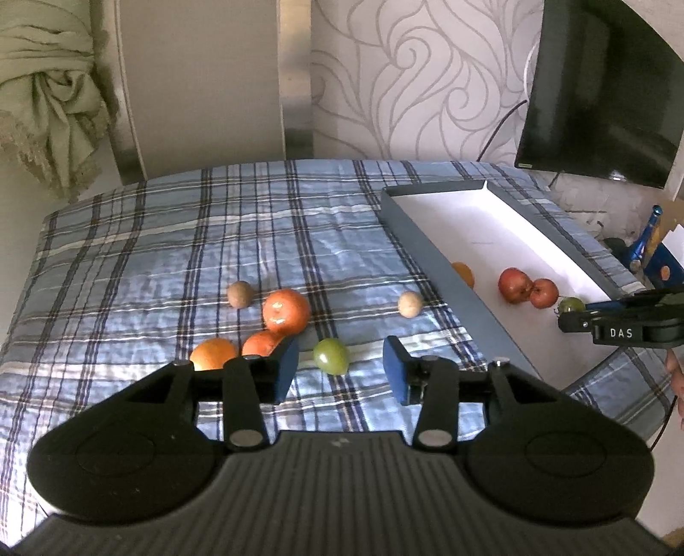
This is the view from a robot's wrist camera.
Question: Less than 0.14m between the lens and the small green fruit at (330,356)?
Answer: no

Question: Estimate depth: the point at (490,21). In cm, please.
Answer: I'd say 46.4cm.

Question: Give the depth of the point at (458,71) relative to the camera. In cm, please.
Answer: Roughly 54.2cm from the viewpoint.

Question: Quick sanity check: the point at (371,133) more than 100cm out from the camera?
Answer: no

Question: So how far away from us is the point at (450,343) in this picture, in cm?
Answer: It's about 25.9cm away.

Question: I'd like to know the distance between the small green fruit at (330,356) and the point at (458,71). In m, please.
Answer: It comes to 0.624m.

